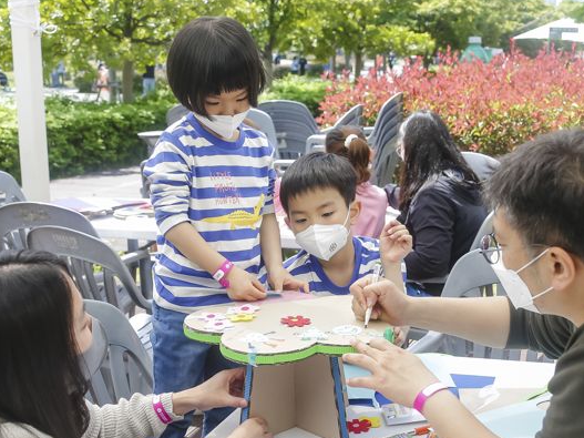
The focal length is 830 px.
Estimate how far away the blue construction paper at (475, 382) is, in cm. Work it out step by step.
Endpoints: (452, 379), (495, 379)
True size: about 10.9 cm
Apparent size = 495 - 452 = 43 px
Distance from the camera = focal length * true size / apparent size = 830 * 10.9 / 43 = 210.4 cm
